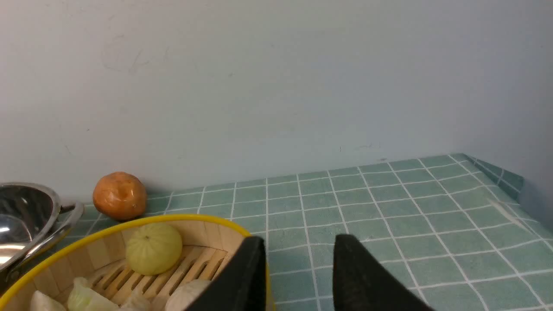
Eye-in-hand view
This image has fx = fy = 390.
<question>Depth estimate for the spot at (242, 68), please. Answer in m.</question>
<answer>The camera sees the spot at (242, 68) at a depth of 0.524 meters.</answer>
<question>Can you tell me which is farther away, the spot at (455, 241) or the spot at (483, 22)?</question>
<answer>Comparing the spot at (483, 22) and the spot at (455, 241), the more distant object is the spot at (483, 22).</answer>
<question>From this vantage point, how far off is the spot at (31, 206)? Answer in m.</question>
<answer>The estimated depth of the spot at (31, 206) from the camera is 0.490 meters.</answer>
